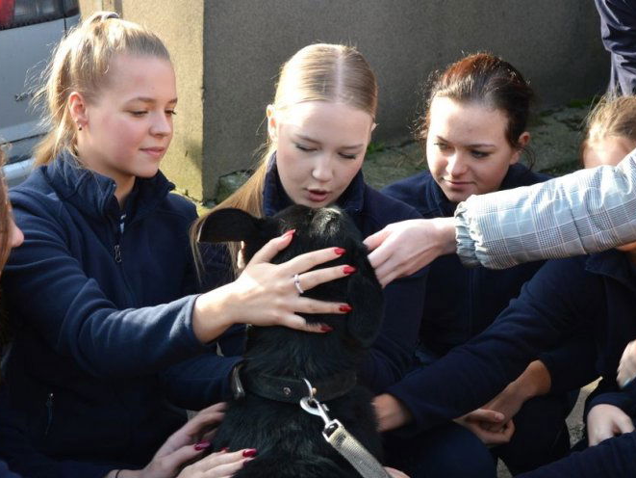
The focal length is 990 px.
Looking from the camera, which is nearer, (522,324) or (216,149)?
(522,324)

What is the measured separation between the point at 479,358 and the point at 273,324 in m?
0.94

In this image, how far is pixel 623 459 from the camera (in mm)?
2699

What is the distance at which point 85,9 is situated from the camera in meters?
6.13

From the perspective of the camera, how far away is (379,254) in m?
2.61

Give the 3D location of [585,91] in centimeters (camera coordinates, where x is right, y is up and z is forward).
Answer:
(212, 117, 783)

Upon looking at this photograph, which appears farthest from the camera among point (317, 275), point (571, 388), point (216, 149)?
point (216, 149)

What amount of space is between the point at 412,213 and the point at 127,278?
3.22 feet

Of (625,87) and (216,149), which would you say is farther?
(216,149)

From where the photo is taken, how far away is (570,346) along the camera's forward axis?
3.47 meters

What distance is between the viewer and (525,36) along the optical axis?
24.0ft

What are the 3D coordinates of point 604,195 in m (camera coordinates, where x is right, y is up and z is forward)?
(0.79, 0.12, 2.74)

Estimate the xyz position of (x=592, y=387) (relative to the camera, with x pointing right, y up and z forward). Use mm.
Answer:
(1234, -669, 4452)

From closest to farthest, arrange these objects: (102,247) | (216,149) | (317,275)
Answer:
(317,275) < (102,247) < (216,149)

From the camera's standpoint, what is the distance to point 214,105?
5.76 metres

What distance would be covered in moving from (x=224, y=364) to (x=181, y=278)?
36 cm

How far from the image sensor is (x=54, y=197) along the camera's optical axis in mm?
2820

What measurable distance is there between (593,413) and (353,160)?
43.5 inches

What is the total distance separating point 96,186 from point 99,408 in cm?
62

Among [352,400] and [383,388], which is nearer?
[352,400]

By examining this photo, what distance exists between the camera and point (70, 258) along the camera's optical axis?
2656mm

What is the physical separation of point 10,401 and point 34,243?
47 cm

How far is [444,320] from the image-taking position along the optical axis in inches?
142
